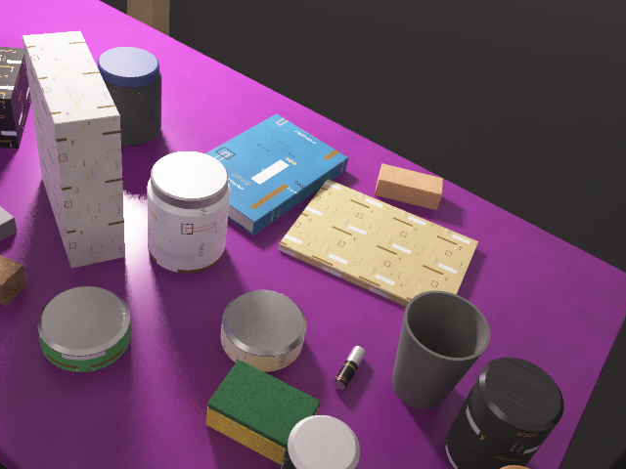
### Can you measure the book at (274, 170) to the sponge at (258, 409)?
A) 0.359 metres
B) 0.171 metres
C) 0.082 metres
A)

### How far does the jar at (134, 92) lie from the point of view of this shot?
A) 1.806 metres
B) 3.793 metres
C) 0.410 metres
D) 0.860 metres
D)

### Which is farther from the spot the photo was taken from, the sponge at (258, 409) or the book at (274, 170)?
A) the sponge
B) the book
B)

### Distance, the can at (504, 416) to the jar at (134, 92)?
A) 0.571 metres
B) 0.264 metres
A)

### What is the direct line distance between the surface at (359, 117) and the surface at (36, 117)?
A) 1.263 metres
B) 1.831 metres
B)

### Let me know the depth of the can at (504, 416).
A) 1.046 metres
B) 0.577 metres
B)

